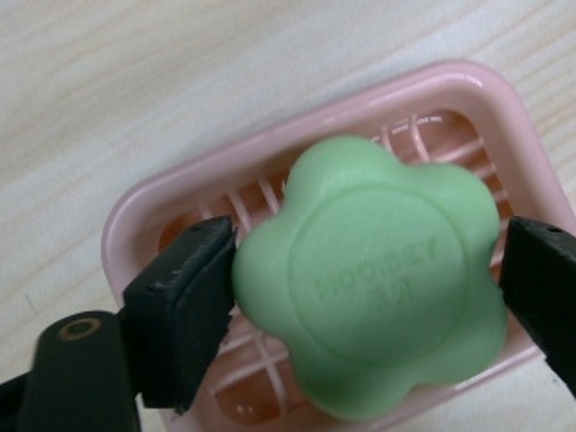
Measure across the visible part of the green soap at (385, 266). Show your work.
Real size ≈ 5.2 cm
Edges: (287, 343), (486, 189)
Size in the image = √((486 − 287)² + (343 − 189)²) = 252 px
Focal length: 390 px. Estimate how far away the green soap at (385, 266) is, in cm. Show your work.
Distance = focal length × real size / size in the image = 390 × 5.2 / 252 = 8.0 cm
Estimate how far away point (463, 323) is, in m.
0.08
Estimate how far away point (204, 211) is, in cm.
13.2
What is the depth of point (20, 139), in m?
0.13
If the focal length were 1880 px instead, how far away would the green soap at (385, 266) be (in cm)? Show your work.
Distance = focal length × real size / size in the image = 1880 × 5.2 / 252 = 38.8 cm
